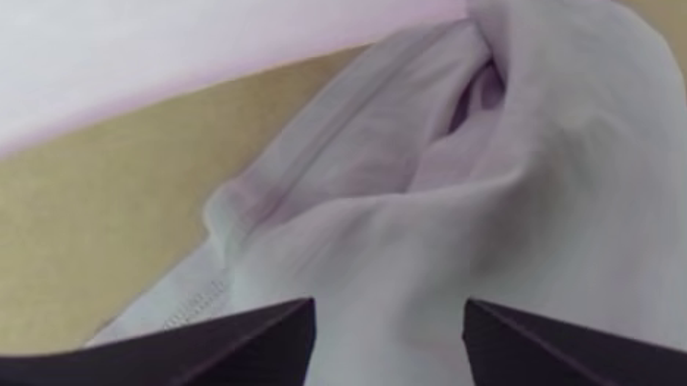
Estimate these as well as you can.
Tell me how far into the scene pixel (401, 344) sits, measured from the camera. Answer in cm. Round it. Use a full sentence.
Pixel (401, 344) appears at a camera distance of 13cm.
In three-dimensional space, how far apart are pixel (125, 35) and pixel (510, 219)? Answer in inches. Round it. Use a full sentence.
As the crow flies, pixel (125, 35) to pixel (510, 219) is 6in.
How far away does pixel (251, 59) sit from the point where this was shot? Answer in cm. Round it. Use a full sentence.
The estimated depth of pixel (251, 59) from the camera is 22cm.
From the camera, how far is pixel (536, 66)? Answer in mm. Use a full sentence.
The distance from the camera to pixel (536, 66) is 159mm.
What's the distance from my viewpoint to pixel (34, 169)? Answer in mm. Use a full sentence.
Along the camera's viewing axis, pixel (34, 169) is 184mm out.
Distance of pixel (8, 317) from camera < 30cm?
Yes
